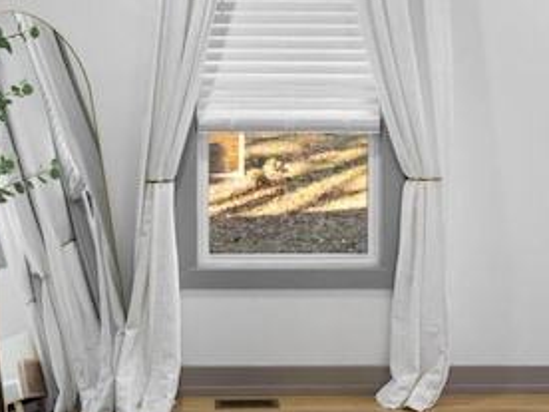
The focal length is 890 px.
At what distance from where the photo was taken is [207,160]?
4174 mm

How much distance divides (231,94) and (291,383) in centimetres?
136

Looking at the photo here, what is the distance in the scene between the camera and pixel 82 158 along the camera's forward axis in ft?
13.0

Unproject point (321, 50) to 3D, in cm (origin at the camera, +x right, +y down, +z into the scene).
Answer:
(22, -72, 406)

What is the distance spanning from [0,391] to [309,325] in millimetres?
1429

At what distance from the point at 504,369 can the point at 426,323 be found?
0.47 meters

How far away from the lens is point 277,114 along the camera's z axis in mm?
4065

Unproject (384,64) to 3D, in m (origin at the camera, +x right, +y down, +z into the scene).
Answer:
(0.50, -0.64, 3.97)

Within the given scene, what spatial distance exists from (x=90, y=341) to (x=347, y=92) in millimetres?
1605

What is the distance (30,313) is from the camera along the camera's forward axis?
12.2 ft

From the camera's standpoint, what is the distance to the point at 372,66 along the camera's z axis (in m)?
3.97

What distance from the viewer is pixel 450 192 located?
4128mm

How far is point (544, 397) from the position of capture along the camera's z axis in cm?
417

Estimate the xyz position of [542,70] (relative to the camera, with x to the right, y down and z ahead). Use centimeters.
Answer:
(124, -63, 411)

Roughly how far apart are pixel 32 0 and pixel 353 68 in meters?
1.49

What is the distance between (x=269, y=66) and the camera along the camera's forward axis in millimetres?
4055

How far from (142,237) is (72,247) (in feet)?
1.00

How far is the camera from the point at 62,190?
12.6ft
